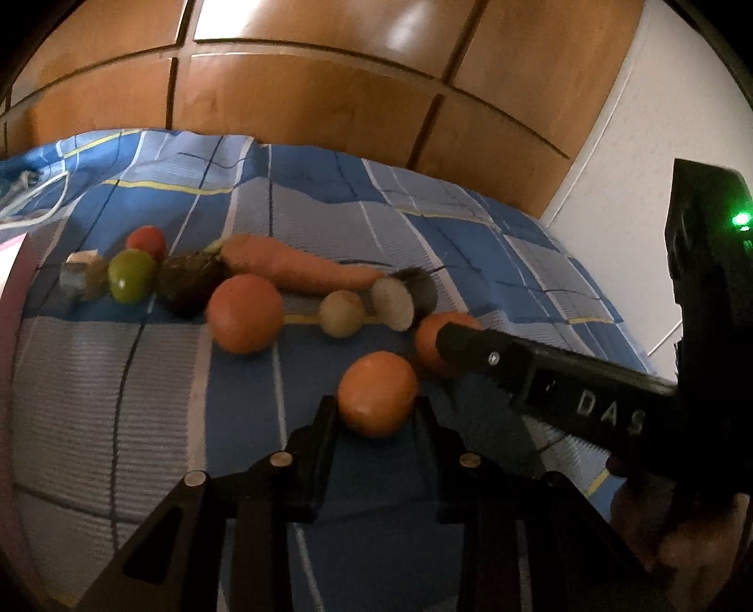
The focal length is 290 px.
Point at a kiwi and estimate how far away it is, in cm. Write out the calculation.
Position in the image: (341, 313)
Edge pixels: (336, 291), (347, 337)
Size in pixels = √((347 − 336)² + (337 − 291)²) = 47 px
Actual size ≈ 2.5 cm
Depth = focal length × actual size ÷ size in pixels = 290 × 2.5 ÷ 47 = 15.4 cm
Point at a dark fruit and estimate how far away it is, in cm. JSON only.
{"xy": [188, 283], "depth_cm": 13.2}
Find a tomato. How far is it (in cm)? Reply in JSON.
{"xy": [146, 243], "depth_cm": 13.4}
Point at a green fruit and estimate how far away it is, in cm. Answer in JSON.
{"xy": [132, 276], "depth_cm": 11.6}
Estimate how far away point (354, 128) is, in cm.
35.2
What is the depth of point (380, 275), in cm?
18.0
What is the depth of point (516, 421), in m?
0.147
